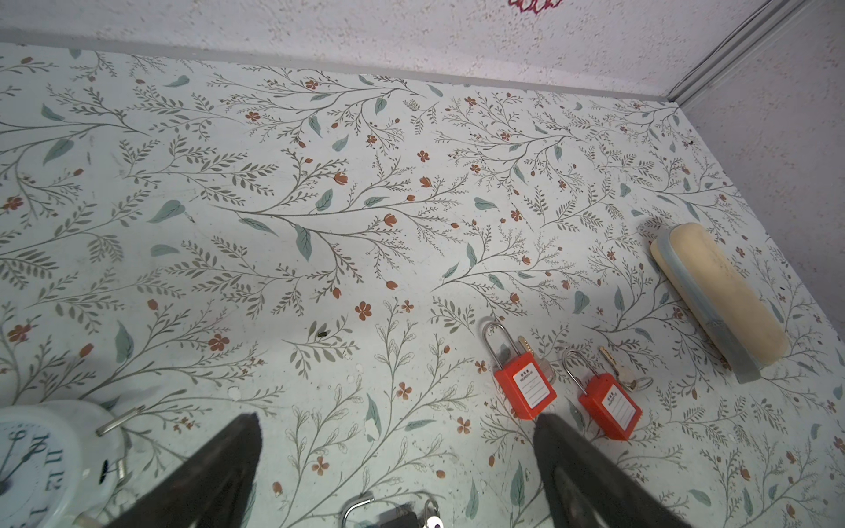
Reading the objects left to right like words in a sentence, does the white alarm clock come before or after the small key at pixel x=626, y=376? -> before
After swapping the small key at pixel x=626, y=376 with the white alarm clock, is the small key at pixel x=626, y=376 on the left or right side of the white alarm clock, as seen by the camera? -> left
